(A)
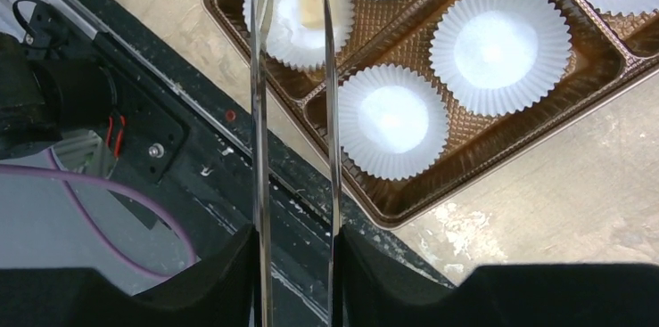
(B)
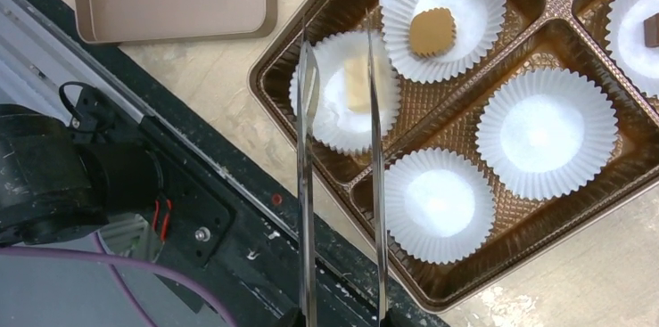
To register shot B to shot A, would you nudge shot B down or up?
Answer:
up
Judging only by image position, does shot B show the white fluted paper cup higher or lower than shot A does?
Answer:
lower
